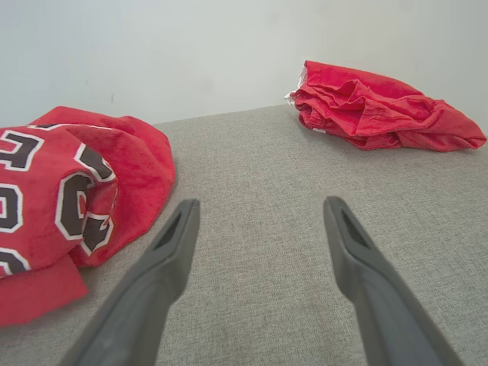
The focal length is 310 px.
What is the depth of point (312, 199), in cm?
25.6
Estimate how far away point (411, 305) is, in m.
0.068
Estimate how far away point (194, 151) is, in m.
0.337
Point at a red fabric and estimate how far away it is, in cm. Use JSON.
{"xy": [355, 104], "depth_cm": 28.3}
